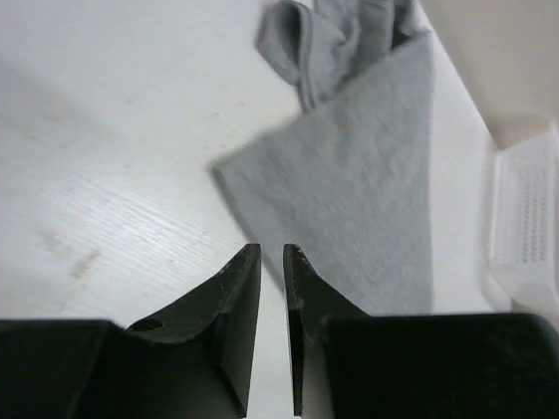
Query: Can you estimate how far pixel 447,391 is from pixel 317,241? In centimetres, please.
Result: roughly 33.5 cm
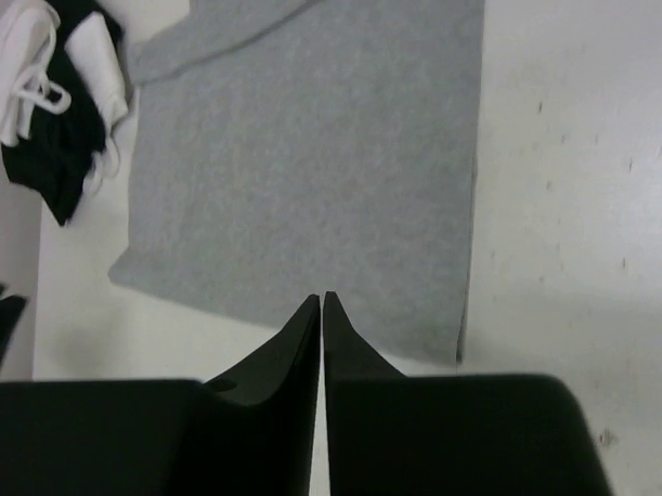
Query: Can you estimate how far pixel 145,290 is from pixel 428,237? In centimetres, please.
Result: roughly 31.7 cm
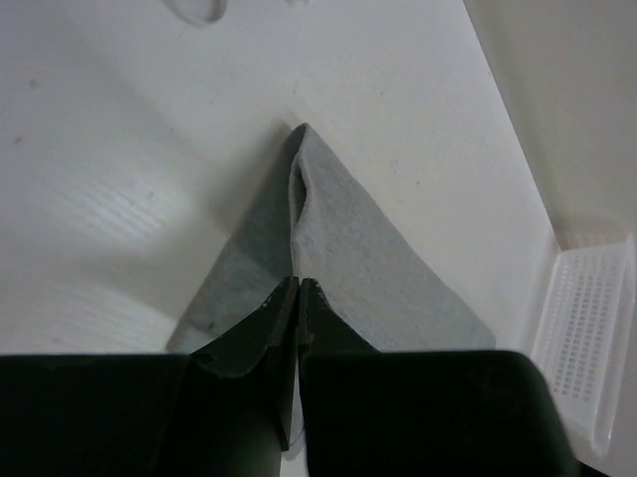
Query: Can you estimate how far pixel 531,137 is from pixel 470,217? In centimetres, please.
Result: roughly 21.6 cm
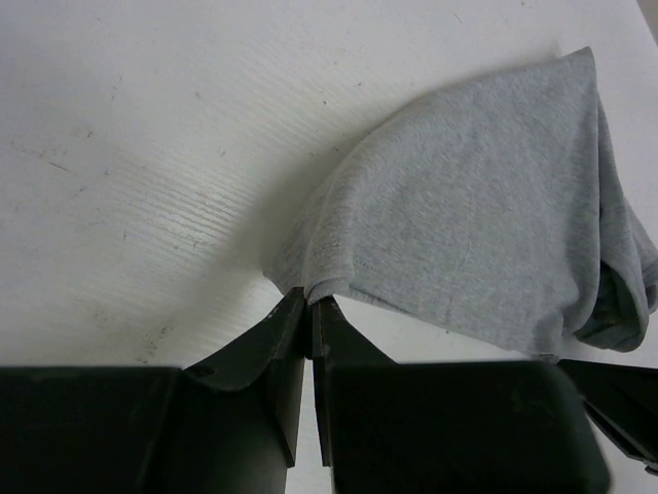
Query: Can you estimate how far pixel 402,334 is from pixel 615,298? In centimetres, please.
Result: roughly 25.0 cm
